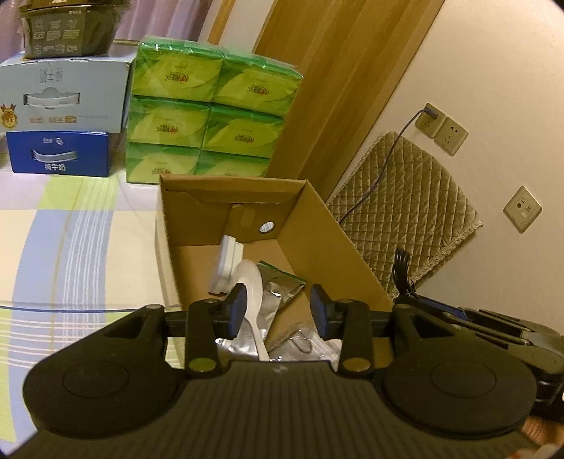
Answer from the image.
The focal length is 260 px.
Give the depth of the surface at (441, 245) relative to the camera.
A. 109.1cm
B. 380.0cm
C. 58.5cm
D. 203.6cm
C
Give the depth of the surface at (419, 129) relative to the camera.
A. 69.4cm
B. 140.0cm
A
Give the depth of the surface at (252, 235) relative to the camera.
A. 85.9cm
B. 123.1cm
C. 41.8cm
D. 59.9cm
C
Give the depth of the surface at (136, 21) relative to the camera.
A. 40.1cm
B. 82.6cm
B
Give the depth of the surface at (189, 46) relative to the camera.
A. 61.2cm
B. 30.0cm
C. 14.7cm
B
